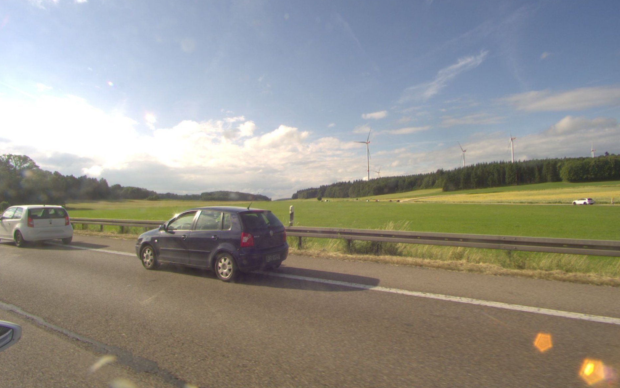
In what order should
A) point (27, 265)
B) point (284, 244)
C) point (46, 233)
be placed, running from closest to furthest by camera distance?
point (284, 244) → point (27, 265) → point (46, 233)

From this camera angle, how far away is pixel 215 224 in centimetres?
843

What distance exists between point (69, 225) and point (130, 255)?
185 inches

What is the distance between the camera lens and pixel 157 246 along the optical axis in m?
7.31

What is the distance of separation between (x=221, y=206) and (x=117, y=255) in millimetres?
4734

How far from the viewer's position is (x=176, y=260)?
696cm

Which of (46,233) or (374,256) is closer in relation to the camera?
(374,256)

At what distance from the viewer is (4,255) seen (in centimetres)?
951

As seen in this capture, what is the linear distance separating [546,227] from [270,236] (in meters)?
40.0

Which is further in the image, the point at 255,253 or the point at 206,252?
the point at 206,252

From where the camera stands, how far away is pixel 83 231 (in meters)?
16.6

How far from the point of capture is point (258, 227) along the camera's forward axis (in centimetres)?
651

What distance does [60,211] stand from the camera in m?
12.8

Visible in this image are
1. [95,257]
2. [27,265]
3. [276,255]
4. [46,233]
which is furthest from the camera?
[46,233]

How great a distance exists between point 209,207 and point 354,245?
436cm

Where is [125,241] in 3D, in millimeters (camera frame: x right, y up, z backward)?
(-7451, -1843, -13054)

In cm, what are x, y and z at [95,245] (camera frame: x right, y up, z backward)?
(-793, -181, -1191)

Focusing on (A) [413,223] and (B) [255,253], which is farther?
(A) [413,223]

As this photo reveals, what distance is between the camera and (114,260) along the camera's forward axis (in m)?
8.69

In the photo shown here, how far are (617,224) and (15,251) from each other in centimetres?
5253

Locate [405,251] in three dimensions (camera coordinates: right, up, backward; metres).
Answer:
(2.92, -1.71, -9.93)

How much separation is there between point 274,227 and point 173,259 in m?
2.38

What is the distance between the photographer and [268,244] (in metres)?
6.43
